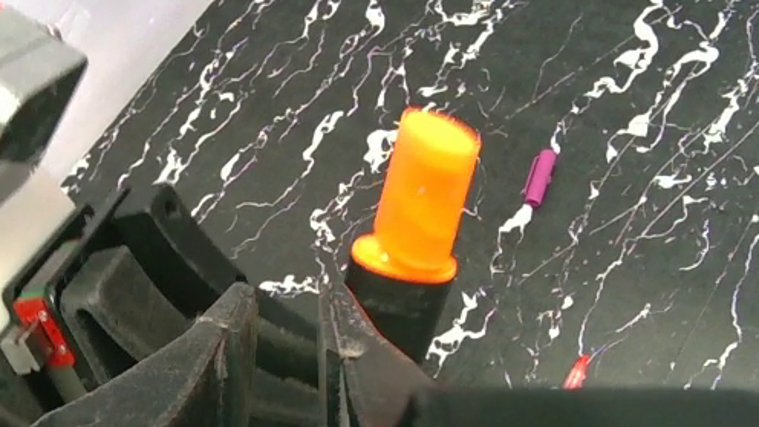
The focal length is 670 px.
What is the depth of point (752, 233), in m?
0.41
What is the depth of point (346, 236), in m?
0.50
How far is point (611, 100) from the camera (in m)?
0.49
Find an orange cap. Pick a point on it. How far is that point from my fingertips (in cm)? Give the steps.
Where the fingertips would meet: pixel (282, 298), depth ≈ 14.9 cm
Orange cap: pixel (404, 251), depth ≈ 16.3 cm
Forward = object depth − fingertip depth = 16.3 − 14.9 = 1.4 cm
Right of the fingertips ≈ 2.9 cm
Down from the fingertips ≈ -1.0 cm
Straight-line distance = √(forward² + right² + down²) = √(1.4² + 2.9² + (-1.0)²) = 3.4 cm
